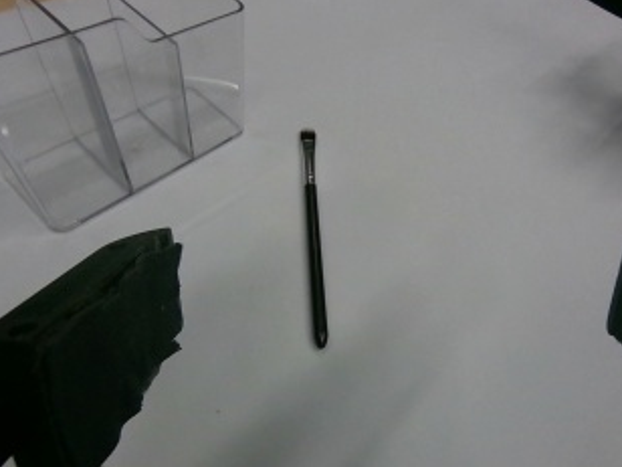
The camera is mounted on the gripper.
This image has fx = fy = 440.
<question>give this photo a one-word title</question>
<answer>brush</answer>
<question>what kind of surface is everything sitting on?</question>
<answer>a plain, pale tabletop</answer>
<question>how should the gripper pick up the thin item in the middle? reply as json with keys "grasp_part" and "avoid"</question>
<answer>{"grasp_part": "middle of the black handle", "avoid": "squashing the bristles"}</answer>
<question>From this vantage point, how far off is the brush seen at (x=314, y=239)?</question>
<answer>Roughly 25.3cm</answer>
